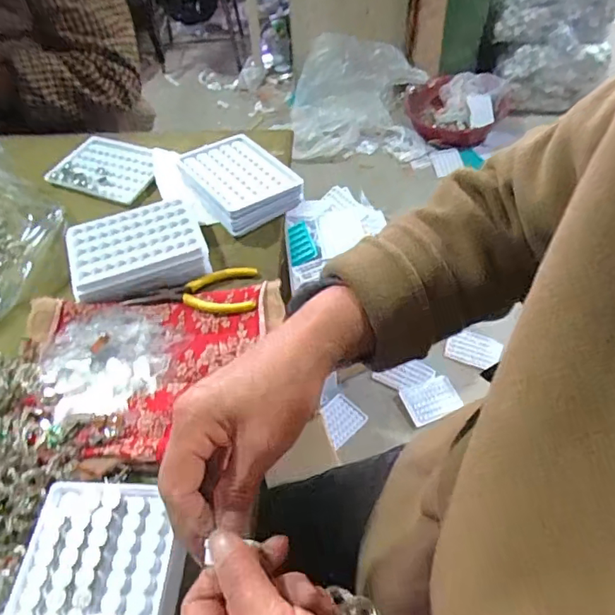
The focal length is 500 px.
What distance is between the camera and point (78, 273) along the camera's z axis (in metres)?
0.467

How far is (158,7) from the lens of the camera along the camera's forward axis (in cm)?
188.0

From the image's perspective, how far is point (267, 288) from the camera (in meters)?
0.466

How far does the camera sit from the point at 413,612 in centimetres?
34.4

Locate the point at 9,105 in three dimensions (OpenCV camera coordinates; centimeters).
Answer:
(-44.7, -30.4, 75.2)

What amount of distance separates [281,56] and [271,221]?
2.008 m

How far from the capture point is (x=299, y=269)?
3.251 ft

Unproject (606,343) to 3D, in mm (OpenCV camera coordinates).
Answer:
(111, 13, 186)

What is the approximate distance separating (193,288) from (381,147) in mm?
1498

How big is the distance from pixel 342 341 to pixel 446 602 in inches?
5.50

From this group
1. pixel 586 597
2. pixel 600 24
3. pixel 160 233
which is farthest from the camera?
pixel 600 24

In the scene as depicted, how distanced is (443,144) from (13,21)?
1.431 metres

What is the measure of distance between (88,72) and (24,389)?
574 millimetres

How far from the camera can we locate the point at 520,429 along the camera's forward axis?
0.658ft

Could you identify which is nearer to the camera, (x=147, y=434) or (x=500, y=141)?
(x=147, y=434)

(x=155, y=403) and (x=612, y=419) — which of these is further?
(x=155, y=403)

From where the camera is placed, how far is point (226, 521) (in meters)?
0.274

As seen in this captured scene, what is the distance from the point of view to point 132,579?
1.033ft

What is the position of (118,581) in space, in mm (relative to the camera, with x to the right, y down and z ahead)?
(-118, 170, 312)

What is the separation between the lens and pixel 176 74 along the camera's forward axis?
7.326 ft

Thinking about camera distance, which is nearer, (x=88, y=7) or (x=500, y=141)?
(x=88, y=7)

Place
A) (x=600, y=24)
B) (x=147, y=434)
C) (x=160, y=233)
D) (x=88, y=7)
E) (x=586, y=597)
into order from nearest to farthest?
(x=586, y=597)
(x=147, y=434)
(x=160, y=233)
(x=88, y=7)
(x=600, y=24)

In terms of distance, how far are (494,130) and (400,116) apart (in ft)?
1.370
